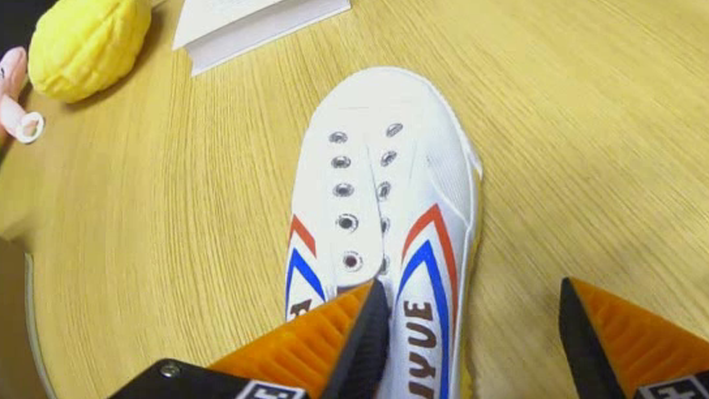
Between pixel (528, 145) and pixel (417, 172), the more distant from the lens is pixel (528, 145).
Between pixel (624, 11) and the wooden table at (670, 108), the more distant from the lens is pixel (624, 11).
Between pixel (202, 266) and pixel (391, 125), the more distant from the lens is pixel (202, 266).
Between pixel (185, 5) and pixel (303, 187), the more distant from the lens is pixel (185, 5).
